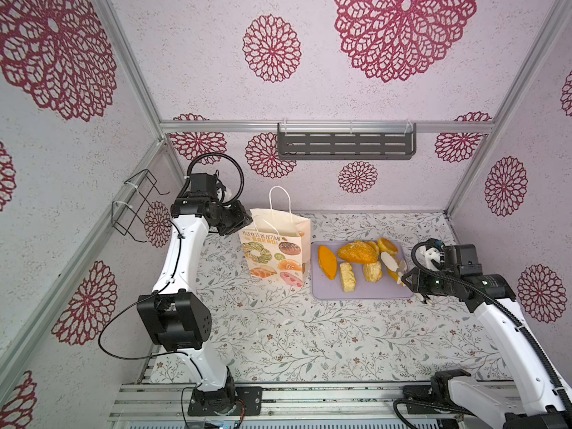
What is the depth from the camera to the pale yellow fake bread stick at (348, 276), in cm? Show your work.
Actual size: about 11.2 cm
Edges: (346, 261), (350, 292)
Apparent size = sqrt((350 - 346)^2 + (292 - 261)^2) = 31 px
Focal length: about 270 px
Distance = focal length * actual size / apparent size = 270 * 11.2 / 31 = 97.5 cm
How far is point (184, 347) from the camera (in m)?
0.526
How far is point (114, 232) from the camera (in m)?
0.709
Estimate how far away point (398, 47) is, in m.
0.776
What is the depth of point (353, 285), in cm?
94.5
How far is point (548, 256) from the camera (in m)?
0.770
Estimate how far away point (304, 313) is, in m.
0.929
